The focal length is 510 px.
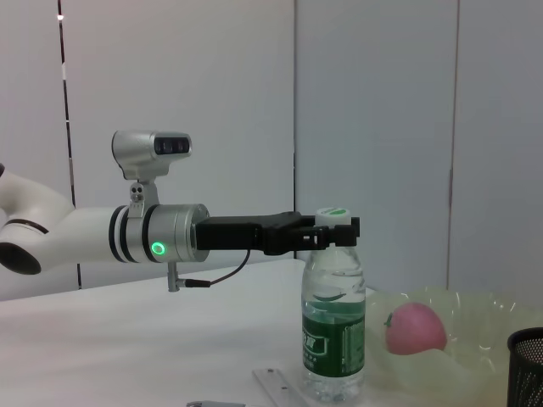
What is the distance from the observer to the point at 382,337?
595mm

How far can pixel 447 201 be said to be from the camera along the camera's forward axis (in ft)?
2.22

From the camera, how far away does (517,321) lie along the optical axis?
1.906 feet

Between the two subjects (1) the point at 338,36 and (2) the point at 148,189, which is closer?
(2) the point at 148,189

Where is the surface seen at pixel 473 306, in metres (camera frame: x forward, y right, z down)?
(0.624, 0.236, 0.123)

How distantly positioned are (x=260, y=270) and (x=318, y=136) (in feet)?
0.89

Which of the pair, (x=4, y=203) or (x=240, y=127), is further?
(x=240, y=127)

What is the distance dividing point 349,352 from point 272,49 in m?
0.65

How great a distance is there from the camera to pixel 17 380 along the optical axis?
540 millimetres

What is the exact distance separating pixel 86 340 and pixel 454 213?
0.49 metres

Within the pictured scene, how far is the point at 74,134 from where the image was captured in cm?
85.1

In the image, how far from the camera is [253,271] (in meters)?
0.95

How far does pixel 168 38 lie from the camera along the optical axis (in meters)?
0.88

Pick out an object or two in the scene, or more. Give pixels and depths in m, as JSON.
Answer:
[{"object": "fruit plate", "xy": [474, 357], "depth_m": 0.583}, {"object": "pink peach", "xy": [417, 329], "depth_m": 0.552}, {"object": "bottle", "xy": [333, 338], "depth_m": 0.469}]

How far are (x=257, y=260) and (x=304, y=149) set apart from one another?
0.784ft

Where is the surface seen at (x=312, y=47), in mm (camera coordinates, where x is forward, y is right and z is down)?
(925, 63, -282)

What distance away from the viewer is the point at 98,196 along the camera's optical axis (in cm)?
88.1

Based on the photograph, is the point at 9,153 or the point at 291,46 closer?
the point at 9,153
